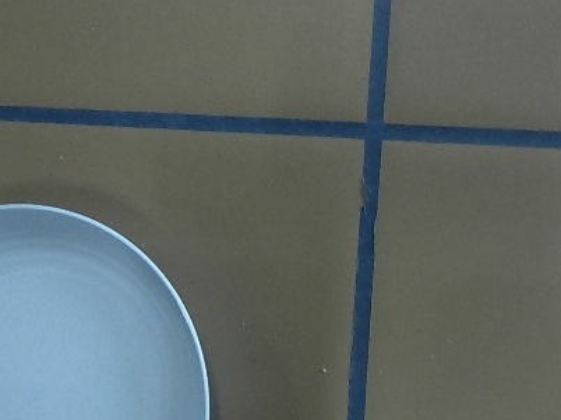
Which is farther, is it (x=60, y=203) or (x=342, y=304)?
(x=60, y=203)

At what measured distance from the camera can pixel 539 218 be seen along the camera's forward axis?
366 mm

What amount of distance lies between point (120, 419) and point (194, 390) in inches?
2.15

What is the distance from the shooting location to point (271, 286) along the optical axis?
1.279 feet

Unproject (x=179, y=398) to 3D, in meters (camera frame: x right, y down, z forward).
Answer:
(-0.058, 0.109, 0.385)

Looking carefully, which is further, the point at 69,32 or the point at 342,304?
the point at 69,32

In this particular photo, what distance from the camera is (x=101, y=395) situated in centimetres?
39.9

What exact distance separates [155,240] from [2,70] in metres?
0.150

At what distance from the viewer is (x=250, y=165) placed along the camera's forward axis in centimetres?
39.5

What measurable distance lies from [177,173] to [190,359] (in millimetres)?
111

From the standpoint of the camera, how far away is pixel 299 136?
1.281 feet

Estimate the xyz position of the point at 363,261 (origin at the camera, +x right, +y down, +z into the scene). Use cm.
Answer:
(4.9, 3.1, 38.1)

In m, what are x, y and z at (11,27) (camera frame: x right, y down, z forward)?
(-0.172, -0.118, 0.423)

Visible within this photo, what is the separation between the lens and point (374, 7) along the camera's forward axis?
38.6cm

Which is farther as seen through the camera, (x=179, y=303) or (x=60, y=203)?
(x=60, y=203)

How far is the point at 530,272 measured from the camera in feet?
1.199

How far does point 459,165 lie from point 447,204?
2.4 cm

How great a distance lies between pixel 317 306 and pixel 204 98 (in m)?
0.145

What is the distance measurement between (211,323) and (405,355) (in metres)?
0.117

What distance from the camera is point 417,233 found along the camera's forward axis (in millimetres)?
377

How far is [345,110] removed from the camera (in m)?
0.387
